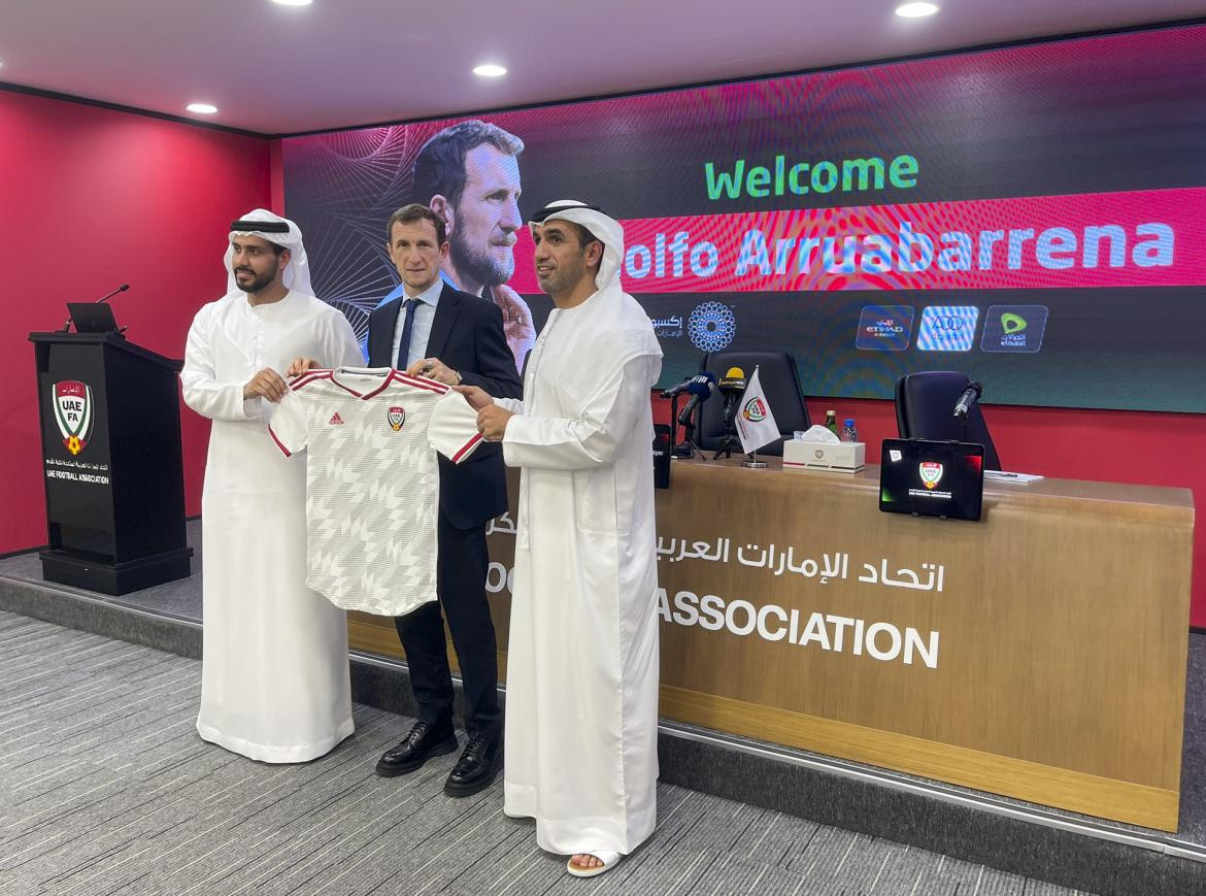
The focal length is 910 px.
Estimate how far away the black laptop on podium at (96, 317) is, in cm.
482.0
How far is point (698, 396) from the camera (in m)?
3.25
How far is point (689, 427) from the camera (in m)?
3.37
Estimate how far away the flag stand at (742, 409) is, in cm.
318.7
